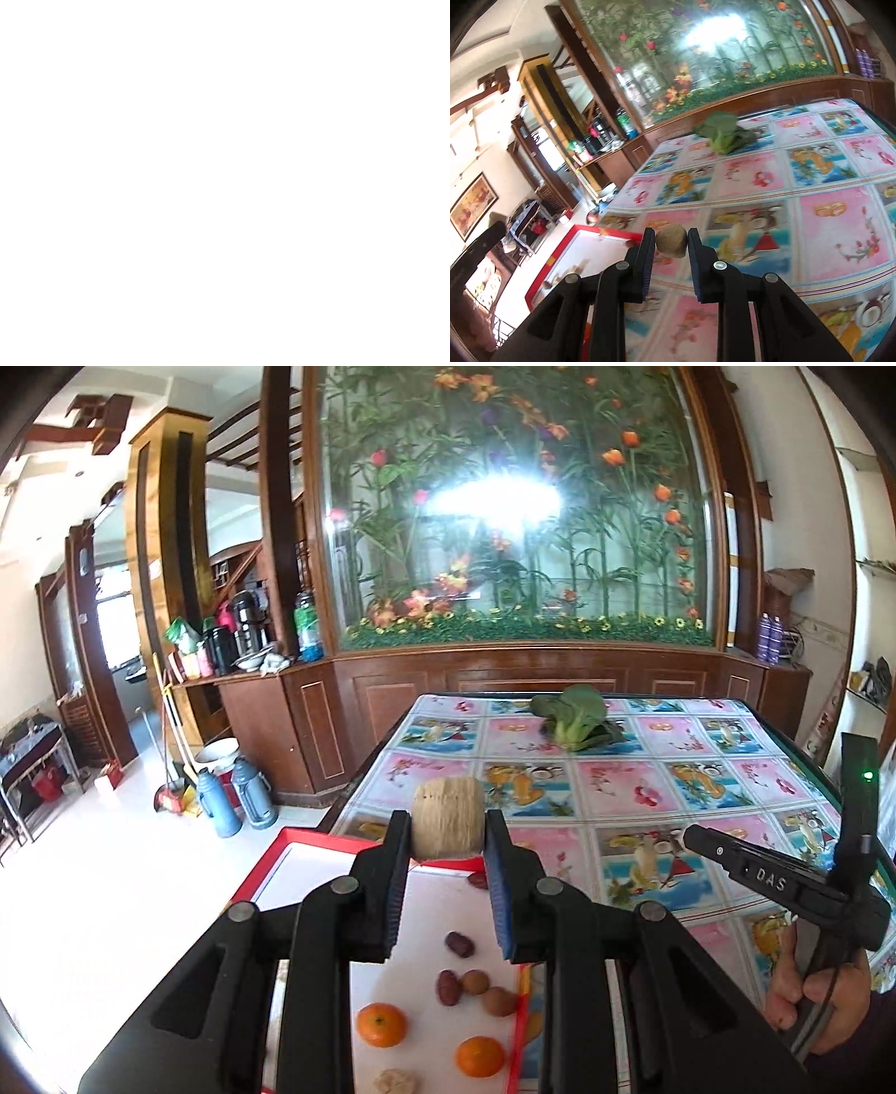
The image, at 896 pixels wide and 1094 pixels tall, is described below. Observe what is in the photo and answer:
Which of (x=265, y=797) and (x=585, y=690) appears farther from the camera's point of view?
(x=265, y=797)

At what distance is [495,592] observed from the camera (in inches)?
52.24

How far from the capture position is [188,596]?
4.853 ft

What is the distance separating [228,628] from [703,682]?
2.261 meters

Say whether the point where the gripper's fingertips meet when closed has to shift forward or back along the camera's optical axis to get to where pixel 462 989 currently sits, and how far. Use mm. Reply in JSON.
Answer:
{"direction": "forward", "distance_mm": 73}

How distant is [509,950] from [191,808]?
2.236 m

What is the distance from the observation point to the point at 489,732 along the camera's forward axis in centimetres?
60.7

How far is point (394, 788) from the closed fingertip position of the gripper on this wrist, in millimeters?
348

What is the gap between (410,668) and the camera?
141.3 cm

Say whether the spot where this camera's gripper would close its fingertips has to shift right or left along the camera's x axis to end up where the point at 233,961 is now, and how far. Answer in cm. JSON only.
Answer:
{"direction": "left", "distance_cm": 4.2}

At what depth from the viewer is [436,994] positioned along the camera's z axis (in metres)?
0.206

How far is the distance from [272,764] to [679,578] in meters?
2.139

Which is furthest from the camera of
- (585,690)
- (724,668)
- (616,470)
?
(724,668)

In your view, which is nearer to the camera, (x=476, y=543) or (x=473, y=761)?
(x=473, y=761)

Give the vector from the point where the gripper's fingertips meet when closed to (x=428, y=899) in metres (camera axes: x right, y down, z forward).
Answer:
(-0.015, 0.119, 0.165)

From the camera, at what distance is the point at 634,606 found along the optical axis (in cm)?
125.8

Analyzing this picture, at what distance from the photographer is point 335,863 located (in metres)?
0.331

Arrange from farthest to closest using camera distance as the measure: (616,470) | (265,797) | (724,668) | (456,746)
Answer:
(265,797) > (724,668) > (616,470) > (456,746)

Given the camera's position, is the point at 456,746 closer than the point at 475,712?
Yes

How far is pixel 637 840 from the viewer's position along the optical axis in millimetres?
336

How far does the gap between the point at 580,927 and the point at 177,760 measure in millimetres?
2430

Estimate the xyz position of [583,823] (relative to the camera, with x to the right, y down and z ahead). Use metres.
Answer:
(0.165, 0.105, 0.374)

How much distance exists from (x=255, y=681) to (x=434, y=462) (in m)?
1.220

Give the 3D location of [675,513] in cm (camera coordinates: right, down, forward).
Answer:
(100.8, -96.8, 101.3)

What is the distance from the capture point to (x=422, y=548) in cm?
126.6

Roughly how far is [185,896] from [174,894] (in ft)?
0.267

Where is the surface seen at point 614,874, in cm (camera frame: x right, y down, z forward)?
(17.5, 14.3, 30.0)
